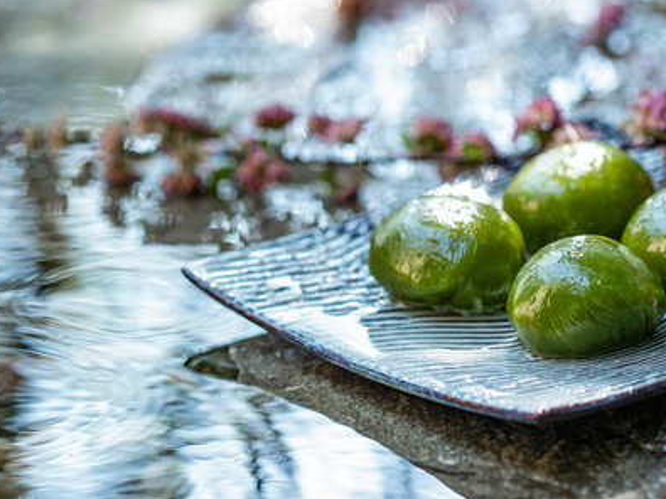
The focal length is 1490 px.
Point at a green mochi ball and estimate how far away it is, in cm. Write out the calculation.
Location: (447, 253)
Endpoints: (371, 248), (525, 258)
Size in the image = √((525 − 371)² + (258 − 248)²) = 154 px
Real size ≈ 4.9 cm
Distance from the camera = focal length × real size ÷ size in the image = 1490 × 4.9 ÷ 154 = 47.4 cm
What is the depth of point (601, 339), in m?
0.435
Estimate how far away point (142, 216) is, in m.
0.602
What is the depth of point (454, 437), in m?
0.435
